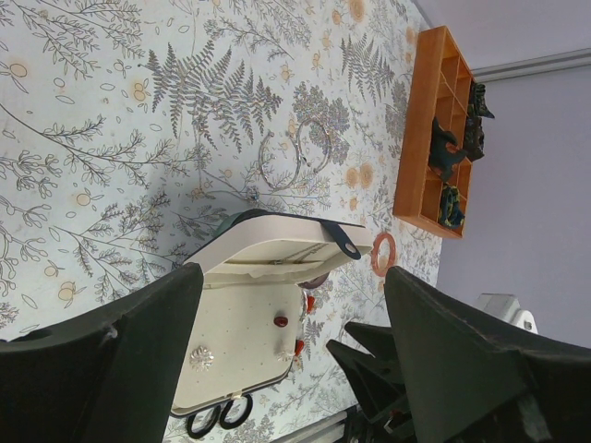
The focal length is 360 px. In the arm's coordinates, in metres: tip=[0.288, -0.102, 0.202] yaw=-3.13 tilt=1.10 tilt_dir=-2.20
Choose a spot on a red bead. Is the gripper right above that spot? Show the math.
Red bead: at (280, 322)
Spot straight below the gripper: (101, 238)
Offset right in the image ≈ 0.159 m
Offset up in the image ≈ -0.098 m
Image right, in the arm's axes = (cos(yaw), sin(yaw)) = (cos(-3.13), sin(-3.13)) = (-1.000, -0.012)
Image up, in the arm's axes = (-sin(yaw), cos(yaw)) = (0.012, -1.000)
Move = offset right × image right + offset up × image up = 0.159 × (-1.000, -0.012) + (-0.098) × (0.012, -1.000) = (-0.160, 0.096) m
Goal = tip + move = (0.288, -0.102) + (-0.160, 0.096) = (0.128, -0.006) m
Distance to move = √((-0.160)² + 0.096²) = 0.187 m
Lined up (within 0.02 m)? 0.187 ≥ 0.02, so no
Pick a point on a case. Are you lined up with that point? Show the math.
Case: at (253, 265)
Spot straight below the gripper: (101, 238)
Offset right in the image ≈ 0.113 m
Offset up in the image ≈ -0.030 m
Image right, in the arm's axes = (cos(yaw), sin(yaw)) = (cos(-3.13), sin(-3.13)) = (-1.000, -0.012)
Image up, in the arm's axes = (-sin(yaw), cos(yaw)) = (0.012, -1.000)
Move = offset right × image right + offset up × image up = 0.113 × (-1.000, -0.012) + (-0.030) × (0.012, -1.000) = (-0.113, 0.029) m
Goal = tip + move = (0.288, -0.102) + (-0.113, 0.029) = (0.175, -0.073) m
Distance to move = √((-0.113)² + 0.029²) = 0.117 m
Lined up (within 0.02 m)? 0.117 ≥ 0.02, so no
